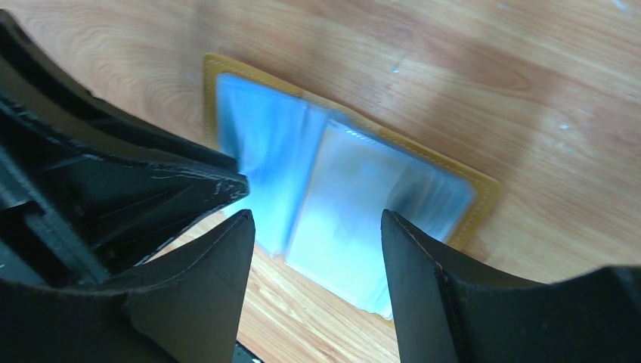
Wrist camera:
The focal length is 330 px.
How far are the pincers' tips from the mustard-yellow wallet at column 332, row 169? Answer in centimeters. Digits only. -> 3.0
